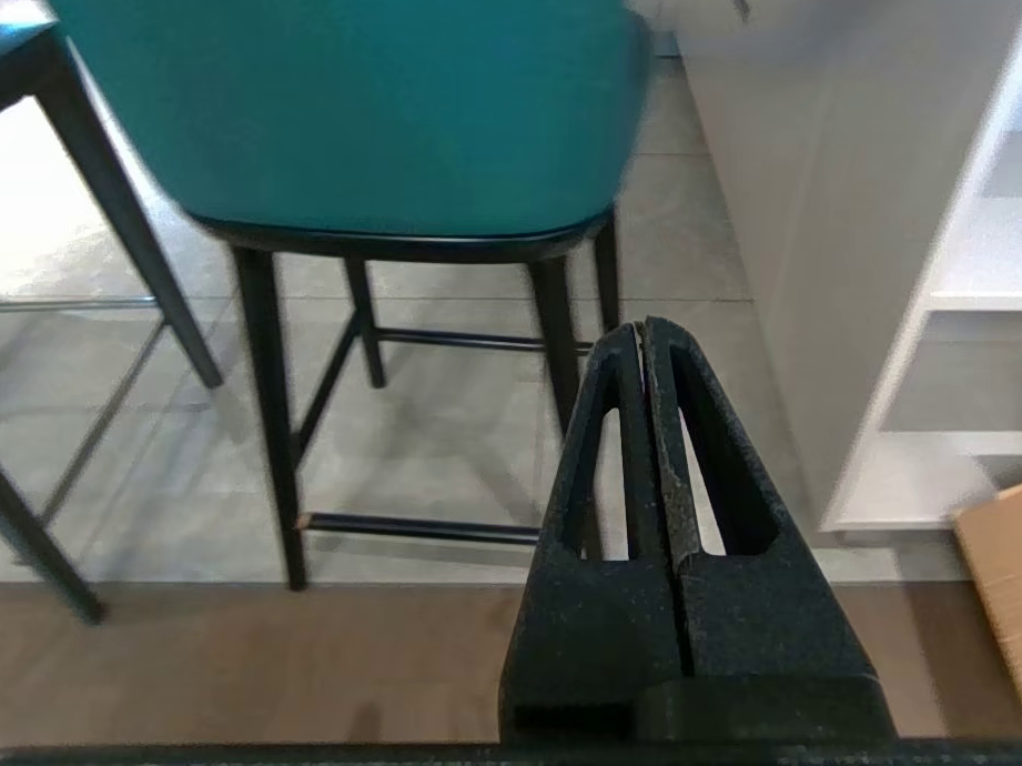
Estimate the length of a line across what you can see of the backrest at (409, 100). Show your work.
Real size ≈ 36.1 cm
Edges: (108, 100), (640, 100)
Apparent size = 640 - 108 = 532 px
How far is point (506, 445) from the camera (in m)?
1.112
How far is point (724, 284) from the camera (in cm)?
141.6
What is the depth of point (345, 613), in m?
0.910
